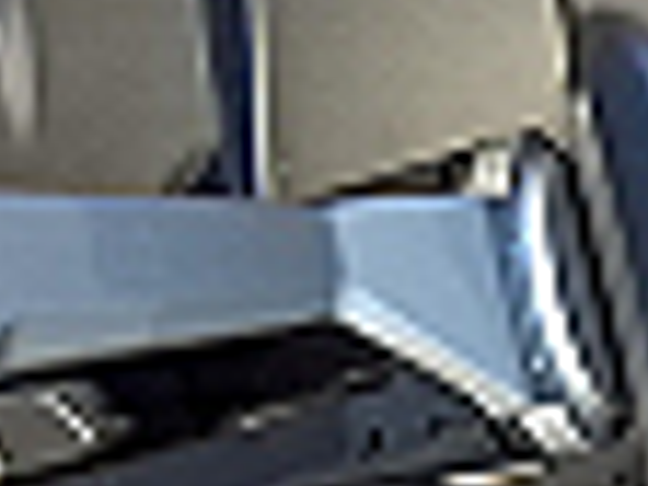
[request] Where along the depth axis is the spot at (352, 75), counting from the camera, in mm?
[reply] approximately 540 mm
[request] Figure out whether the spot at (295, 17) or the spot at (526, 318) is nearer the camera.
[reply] the spot at (526, 318)
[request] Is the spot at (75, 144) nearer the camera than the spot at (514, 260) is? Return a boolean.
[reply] false
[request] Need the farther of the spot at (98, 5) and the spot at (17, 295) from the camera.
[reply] the spot at (98, 5)
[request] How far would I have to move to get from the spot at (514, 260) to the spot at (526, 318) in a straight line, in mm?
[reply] approximately 19 mm
